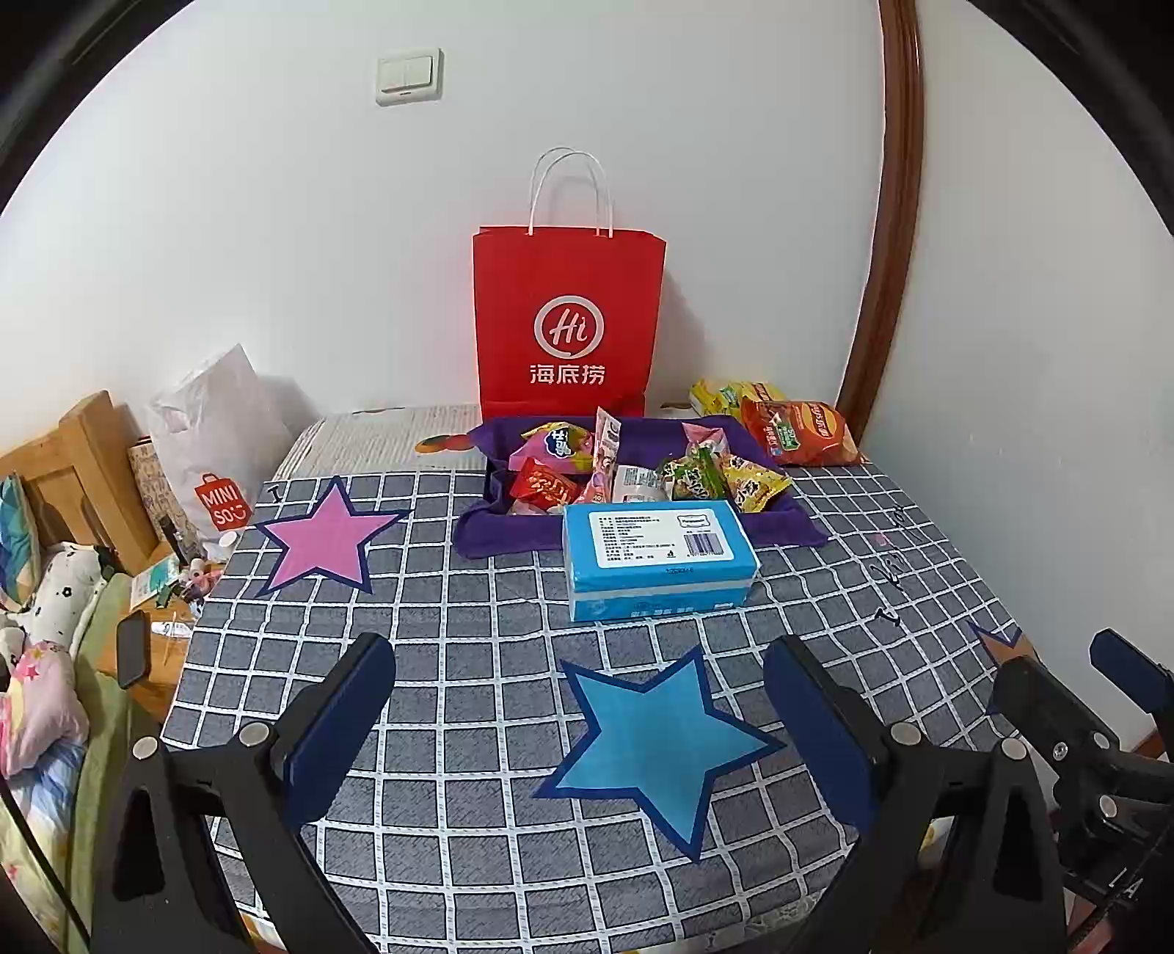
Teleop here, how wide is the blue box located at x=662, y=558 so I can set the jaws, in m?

0.099 metres.

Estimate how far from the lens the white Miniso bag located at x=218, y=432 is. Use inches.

18.1 inches.

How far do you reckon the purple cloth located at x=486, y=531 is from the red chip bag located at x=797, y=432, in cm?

44.0 centimetres.

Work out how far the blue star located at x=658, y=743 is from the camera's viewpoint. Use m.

0.276 metres.

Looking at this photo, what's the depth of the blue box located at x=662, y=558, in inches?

13.7 inches.

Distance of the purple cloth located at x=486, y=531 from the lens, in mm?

409 millimetres.

